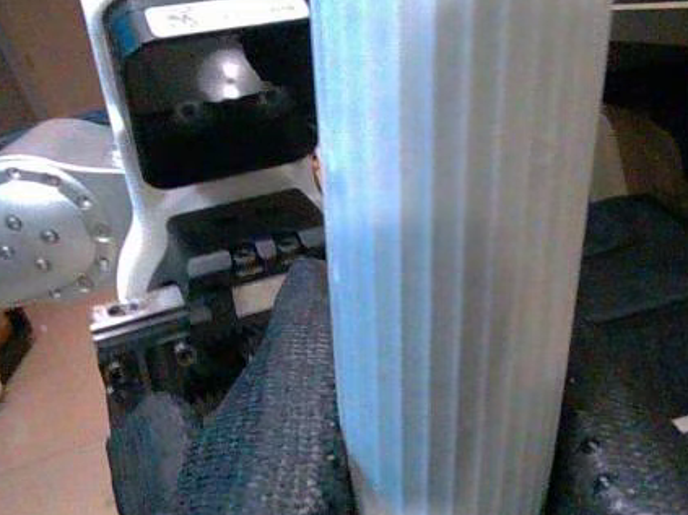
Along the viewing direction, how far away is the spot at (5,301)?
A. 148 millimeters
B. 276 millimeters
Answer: B
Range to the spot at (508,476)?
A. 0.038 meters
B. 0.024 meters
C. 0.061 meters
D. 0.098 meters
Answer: C
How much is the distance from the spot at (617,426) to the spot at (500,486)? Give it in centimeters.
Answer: 1.3 centimeters
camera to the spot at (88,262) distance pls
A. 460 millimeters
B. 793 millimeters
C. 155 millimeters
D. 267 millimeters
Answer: D
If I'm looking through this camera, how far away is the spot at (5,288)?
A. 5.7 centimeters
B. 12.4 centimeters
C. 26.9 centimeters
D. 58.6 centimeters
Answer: C
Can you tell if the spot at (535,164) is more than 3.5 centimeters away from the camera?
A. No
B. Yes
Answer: B
